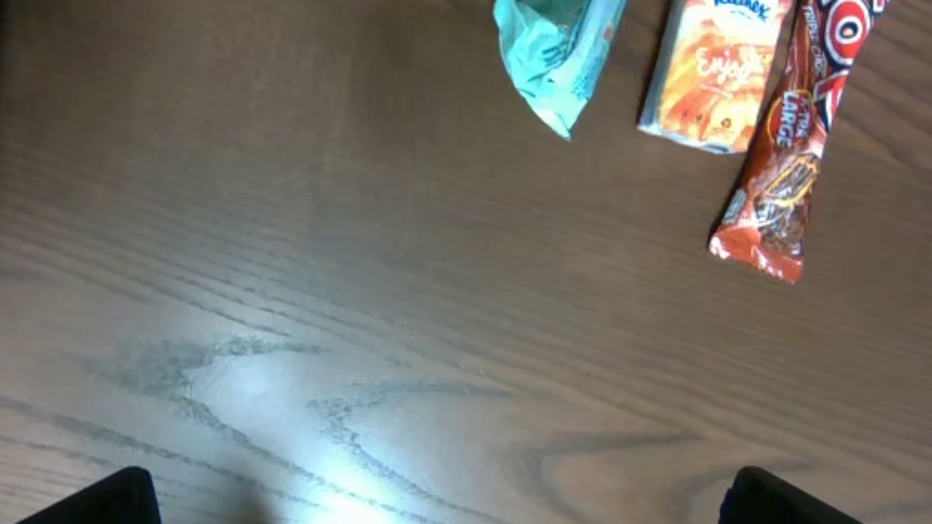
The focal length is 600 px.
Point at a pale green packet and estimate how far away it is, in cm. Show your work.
Position in the image: (556, 24)
Endpoints: (494, 9), (608, 51)
Apparent size = √((608 - 494)² + (51 - 9)²) = 121 px
Physical size ≈ 5.6 cm
Depth = focal length × physical size / apparent size = 600 × 5.6 / 121 = 27.8 cm
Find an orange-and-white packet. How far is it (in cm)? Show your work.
Position in the image: (702, 104)
Endpoints: (663, 48), (766, 78)
Apparent size = √((766 - 663)² + (78 - 48)²) = 107 px
Physical size ≈ 5.2 cm
Depth = focal length × physical size / apparent size = 600 × 5.2 / 107 = 29.2 cm
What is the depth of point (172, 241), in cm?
29.1
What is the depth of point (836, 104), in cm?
29.3
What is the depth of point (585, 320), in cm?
32.5
